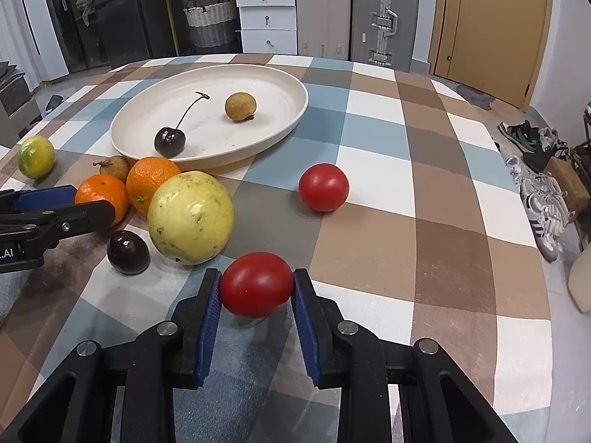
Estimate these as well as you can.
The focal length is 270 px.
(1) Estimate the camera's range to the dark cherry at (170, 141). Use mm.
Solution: 250 millimetres
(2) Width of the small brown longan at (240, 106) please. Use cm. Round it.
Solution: 3 centimetres
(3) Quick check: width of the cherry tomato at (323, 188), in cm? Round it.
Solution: 4 centimetres
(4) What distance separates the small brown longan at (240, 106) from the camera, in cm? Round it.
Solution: 28 centimetres
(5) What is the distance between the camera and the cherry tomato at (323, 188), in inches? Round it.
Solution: 7 inches
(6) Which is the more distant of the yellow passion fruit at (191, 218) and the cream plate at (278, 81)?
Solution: the cream plate
